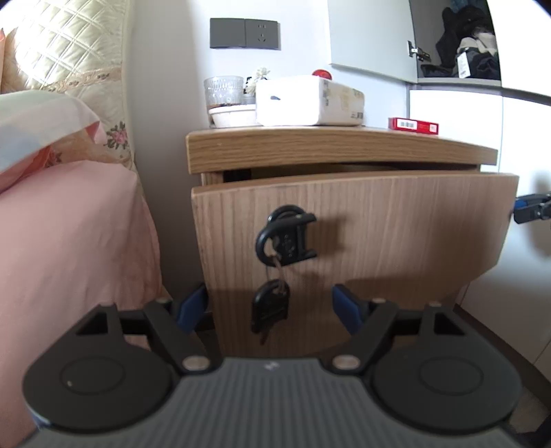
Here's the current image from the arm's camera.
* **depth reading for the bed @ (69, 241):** 0.14 m.
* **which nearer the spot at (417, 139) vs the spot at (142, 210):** The spot at (417, 139).
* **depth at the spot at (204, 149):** 0.15 m.
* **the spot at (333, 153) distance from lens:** 0.18 m.
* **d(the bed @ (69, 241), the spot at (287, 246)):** 0.15 m.
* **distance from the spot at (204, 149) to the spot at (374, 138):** 0.13 m.
